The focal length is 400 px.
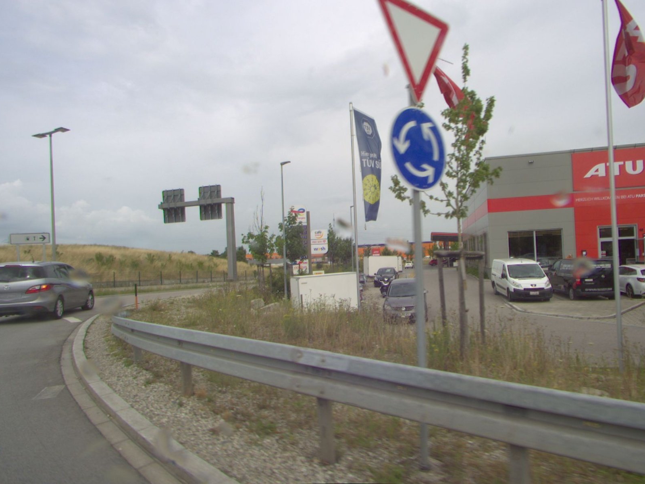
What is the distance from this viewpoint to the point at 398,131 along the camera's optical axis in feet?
8.80

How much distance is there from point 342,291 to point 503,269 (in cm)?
934

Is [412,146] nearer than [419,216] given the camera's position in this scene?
Yes

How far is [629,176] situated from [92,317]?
32991mm

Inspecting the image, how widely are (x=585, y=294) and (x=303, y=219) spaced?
20403 millimetres

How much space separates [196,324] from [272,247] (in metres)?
11.9

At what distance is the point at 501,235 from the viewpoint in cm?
2925

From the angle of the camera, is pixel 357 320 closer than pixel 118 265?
Yes

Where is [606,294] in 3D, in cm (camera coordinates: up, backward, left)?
(-221, -1669, -1252)

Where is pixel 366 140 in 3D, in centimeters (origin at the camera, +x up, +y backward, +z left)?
(67, -270, -30)

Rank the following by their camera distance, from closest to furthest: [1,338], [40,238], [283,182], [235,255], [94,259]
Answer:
1. [1,338]
2. [40,238]
3. [283,182]
4. [235,255]
5. [94,259]

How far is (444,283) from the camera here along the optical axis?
21.1ft

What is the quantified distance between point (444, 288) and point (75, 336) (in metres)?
7.44

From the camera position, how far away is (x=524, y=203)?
94.8ft

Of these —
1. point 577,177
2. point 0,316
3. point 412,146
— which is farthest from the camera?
point 577,177

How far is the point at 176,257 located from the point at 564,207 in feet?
183

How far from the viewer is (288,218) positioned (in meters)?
25.8

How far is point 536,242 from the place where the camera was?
1130 inches

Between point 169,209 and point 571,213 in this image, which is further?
point 169,209

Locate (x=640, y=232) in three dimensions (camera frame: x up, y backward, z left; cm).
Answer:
(69, -2680, -2260)

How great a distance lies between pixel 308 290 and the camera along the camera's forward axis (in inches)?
607

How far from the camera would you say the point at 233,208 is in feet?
118

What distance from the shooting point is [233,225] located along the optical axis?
35.7 meters
